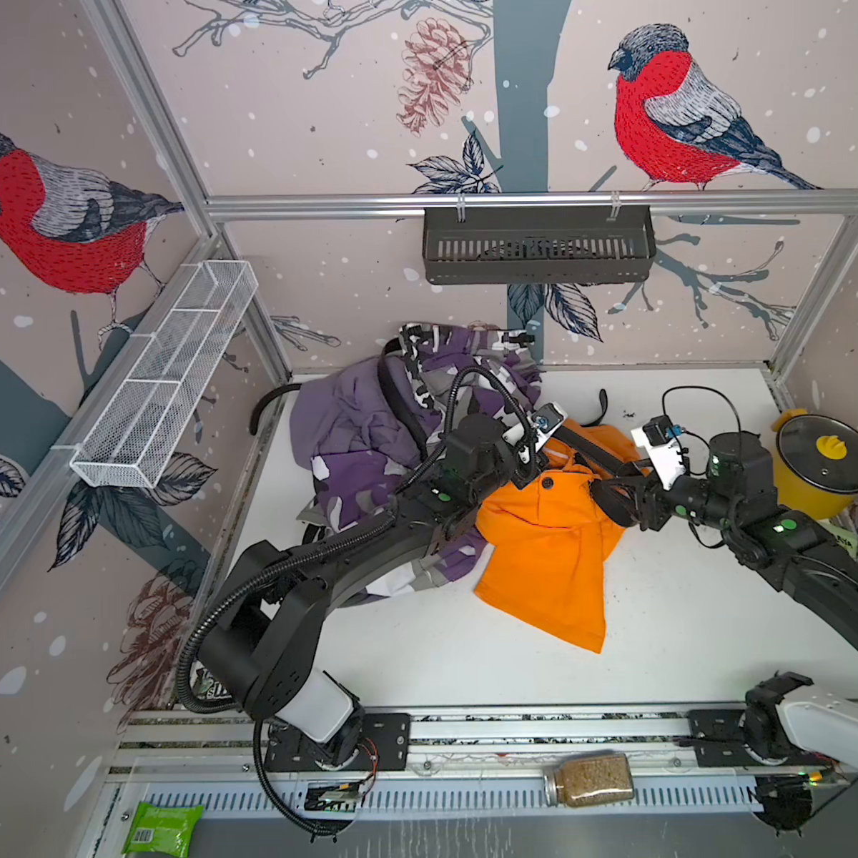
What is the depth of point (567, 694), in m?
0.797
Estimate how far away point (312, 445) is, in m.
1.034
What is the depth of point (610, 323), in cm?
119.2
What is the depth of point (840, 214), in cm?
97.4
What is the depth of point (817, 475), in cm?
89.8
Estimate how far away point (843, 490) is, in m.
0.887
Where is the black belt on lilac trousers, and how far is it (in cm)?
(256, 412), 116.3 cm
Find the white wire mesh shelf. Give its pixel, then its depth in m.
(197, 314), 0.891 m
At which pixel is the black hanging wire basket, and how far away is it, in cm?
(462, 245), 95.8 cm
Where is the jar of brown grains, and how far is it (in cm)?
(596, 775), 68.1 cm
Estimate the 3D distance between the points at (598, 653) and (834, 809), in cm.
35.3
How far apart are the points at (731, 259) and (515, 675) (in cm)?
89.3
